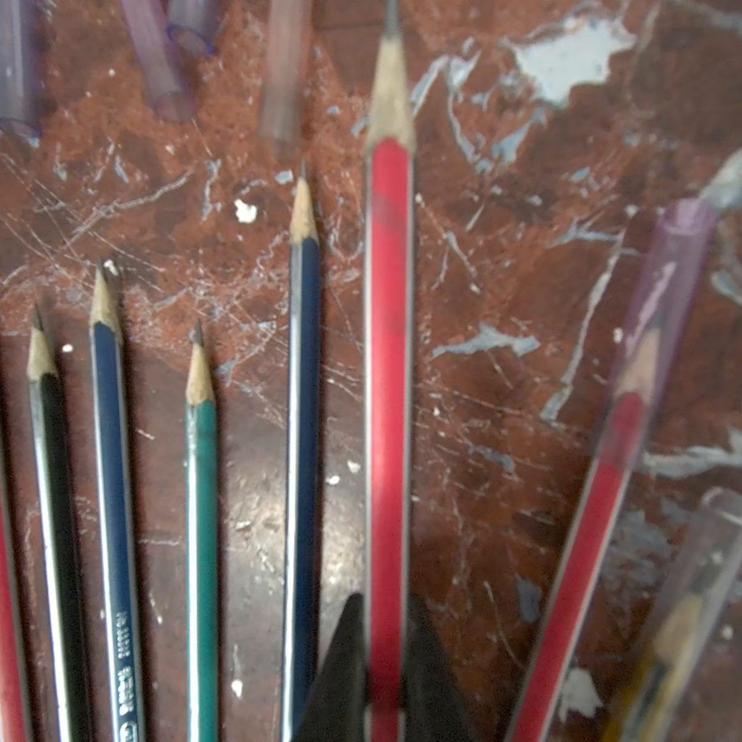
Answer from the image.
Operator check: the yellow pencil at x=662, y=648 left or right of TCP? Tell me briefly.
That's right.
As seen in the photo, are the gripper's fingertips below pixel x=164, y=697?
No.
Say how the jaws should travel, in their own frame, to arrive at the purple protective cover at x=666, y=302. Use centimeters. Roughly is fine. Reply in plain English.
To get to the purple protective cover at x=666, y=302: 6 centimeters right, 6 centimeters up and 2 centimeters forward.
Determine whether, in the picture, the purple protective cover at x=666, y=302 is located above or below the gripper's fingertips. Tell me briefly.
In the picture, the purple protective cover at x=666, y=302 is above the gripper's fingertips.
